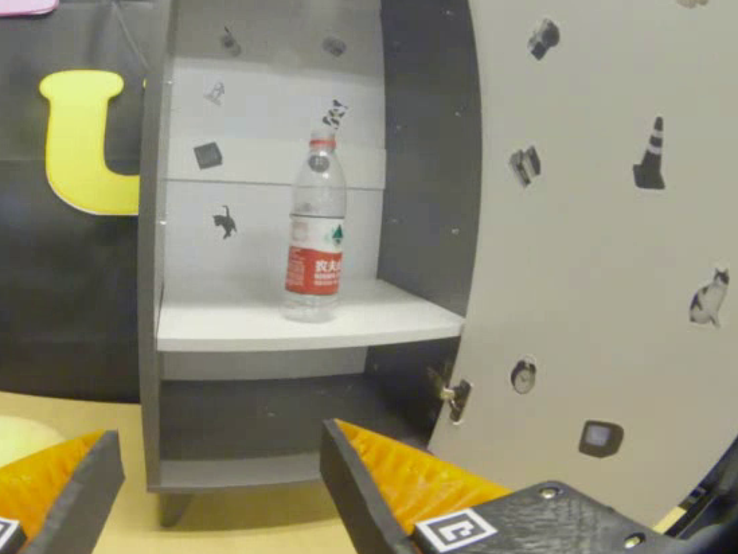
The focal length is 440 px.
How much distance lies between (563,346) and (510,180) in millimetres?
200

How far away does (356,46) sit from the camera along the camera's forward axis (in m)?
0.659

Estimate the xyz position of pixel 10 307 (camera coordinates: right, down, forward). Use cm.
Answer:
(-63.1, 8.9, 57.7)

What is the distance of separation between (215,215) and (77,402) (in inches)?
20.11

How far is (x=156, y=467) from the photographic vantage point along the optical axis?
375mm

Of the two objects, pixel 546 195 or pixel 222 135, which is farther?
pixel 222 135

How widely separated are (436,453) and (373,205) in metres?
0.449

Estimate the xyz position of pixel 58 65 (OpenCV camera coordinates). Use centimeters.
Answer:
(-55.8, -45.5, 55.6)

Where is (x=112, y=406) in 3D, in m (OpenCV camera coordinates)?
(-0.462, 0.305, 0.686)

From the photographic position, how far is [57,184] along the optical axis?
578 millimetres

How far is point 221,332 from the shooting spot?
414 mm

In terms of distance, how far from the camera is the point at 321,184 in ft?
1.501

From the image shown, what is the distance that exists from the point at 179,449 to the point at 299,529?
220 mm

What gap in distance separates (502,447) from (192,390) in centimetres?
45.2

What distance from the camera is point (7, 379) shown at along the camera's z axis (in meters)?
0.600

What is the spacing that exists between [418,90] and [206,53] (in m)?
0.343

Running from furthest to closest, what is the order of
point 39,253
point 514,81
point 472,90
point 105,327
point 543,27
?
point 105,327 > point 39,253 > point 472,90 > point 514,81 > point 543,27

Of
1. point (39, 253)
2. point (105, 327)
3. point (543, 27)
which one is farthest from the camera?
point (105, 327)

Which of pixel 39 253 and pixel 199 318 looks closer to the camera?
pixel 199 318

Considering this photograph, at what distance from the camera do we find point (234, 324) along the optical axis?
0.441 m

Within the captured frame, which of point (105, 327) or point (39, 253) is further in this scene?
point (105, 327)

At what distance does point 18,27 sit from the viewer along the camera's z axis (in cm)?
49.6

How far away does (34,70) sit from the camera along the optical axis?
1.741 ft
